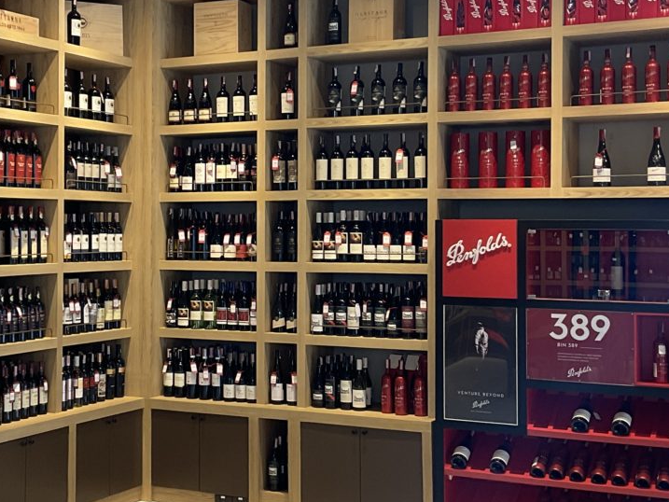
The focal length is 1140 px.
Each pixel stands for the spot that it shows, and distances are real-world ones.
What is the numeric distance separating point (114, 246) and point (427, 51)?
2.25 meters

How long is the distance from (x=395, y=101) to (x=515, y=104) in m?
0.73

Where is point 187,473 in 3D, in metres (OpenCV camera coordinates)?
(-0.92, 1.38, 7.07)

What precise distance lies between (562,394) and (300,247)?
1.70 m

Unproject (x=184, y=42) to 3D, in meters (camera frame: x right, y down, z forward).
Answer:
(-1.00, -1.39, 7.47)

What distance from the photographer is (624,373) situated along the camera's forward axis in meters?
6.04

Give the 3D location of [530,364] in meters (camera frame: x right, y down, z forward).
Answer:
(1.05, 0.61, 6.24)

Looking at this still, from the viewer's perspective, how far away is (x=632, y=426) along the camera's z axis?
6110 millimetres

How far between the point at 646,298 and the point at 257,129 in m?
2.44

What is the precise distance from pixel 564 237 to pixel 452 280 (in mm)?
660

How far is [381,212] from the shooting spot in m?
6.94

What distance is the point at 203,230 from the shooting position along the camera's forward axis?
23.5 feet

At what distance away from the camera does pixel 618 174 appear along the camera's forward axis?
635 centimetres

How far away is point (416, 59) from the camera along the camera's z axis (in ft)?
22.5

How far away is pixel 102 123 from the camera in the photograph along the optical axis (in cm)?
677

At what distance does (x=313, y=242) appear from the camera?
6.82 metres

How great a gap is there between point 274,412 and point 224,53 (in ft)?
7.31

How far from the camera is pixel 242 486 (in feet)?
22.7
